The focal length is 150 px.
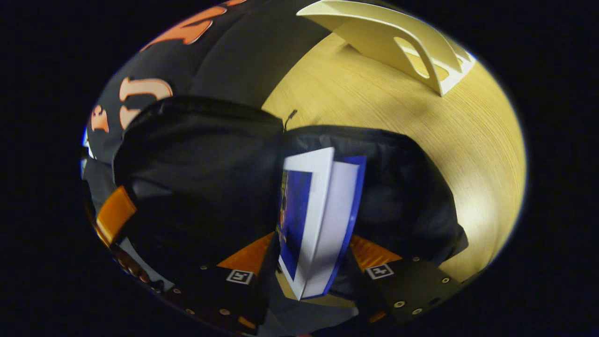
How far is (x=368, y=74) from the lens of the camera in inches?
8.10

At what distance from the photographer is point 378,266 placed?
66 millimetres

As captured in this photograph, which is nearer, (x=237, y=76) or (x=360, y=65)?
(x=360, y=65)

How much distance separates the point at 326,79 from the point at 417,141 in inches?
10.35

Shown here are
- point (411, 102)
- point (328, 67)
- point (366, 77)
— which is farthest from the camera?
point (328, 67)

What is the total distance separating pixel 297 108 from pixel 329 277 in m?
0.393

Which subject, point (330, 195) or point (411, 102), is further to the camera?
point (411, 102)

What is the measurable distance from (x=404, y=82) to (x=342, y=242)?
263 millimetres

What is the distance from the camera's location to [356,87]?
0.744 ft

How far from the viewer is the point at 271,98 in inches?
19.62

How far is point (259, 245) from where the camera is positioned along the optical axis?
0.117 m

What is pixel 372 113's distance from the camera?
8.03 inches

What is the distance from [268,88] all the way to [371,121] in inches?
17.69

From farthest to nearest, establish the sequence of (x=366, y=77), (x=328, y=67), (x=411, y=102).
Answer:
1. (x=328, y=67)
2. (x=366, y=77)
3. (x=411, y=102)

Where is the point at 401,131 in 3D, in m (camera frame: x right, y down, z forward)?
(0.140, -0.065, 0.168)

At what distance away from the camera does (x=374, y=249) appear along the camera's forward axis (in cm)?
9.4

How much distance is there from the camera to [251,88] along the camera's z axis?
0.445m

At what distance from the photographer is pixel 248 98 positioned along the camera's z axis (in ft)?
1.527

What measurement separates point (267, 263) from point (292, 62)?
1.991ft

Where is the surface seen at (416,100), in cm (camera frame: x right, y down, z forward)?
(16.7, -11.8, 14.3)

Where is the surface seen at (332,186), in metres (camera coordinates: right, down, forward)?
(0.019, 0.009, 0.086)

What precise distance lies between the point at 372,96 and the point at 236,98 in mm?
444

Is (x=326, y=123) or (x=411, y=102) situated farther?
(x=326, y=123)
